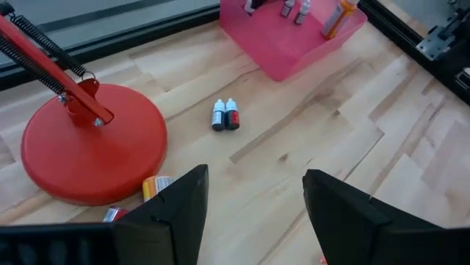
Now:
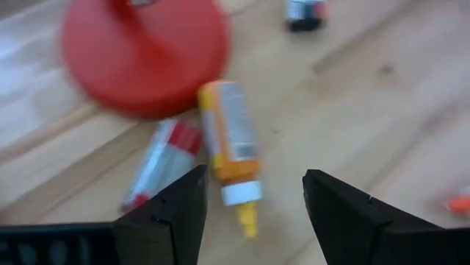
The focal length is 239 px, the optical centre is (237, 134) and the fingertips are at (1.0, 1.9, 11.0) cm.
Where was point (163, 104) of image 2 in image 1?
[110, 194]
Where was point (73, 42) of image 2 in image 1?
[35, 146]
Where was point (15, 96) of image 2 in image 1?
out of view
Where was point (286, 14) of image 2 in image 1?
[211, 120]
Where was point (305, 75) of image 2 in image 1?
[224, 165]
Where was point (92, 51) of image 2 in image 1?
[51, 154]
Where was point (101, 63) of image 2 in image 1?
[58, 164]
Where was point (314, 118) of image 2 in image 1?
[231, 197]
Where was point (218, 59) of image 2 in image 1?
[159, 156]
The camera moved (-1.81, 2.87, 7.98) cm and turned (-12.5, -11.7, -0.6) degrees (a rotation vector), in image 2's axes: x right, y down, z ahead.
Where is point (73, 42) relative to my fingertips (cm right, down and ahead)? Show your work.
Match in image 1: (35, 146)
Lens distortion: small
Corrected for the turn = (35, 146) rotated by (12.5, 11.7, 0.6) degrees = (106, 94)
Disparity in y = 94 - 42 = 52 px
Pixels from centre = 94 - 134 = -40 px
Depth = (focal length × move down - pixels from centre × move ahead) / disparity = (239 × 2.87 - (-40) × 7.98) / 52 = (685.93 - (-319.2)) / 52 = 1005.13 / 52 = 19.3 cm
Right of the camera ≈ -13.4 cm
Down from the camera ≈ -7.5 cm
Offset = (right, down, depth) - fingertips = (-13.4, -7.5, 19.3) - (1.0, 1.9, 11.0) = (-14.4, -9.4, 8.3) cm
Is that point where the fingertips would close? no
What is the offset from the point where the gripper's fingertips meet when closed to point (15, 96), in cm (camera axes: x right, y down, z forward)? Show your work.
Match in image 1: out of view, so can't triangulate
Estimated depth ≈ 20.6 cm
Right of the camera ≈ -19.4 cm
Down from the camera ≈ -3.4 cm
Offset = (right, down, depth) - fingertips = (-19.4, -3.4, 20.6) - (1.0, 1.9, 11.0) = (-20.4, -5.3, 9.6) cm
Is that point where the fingertips would close? no
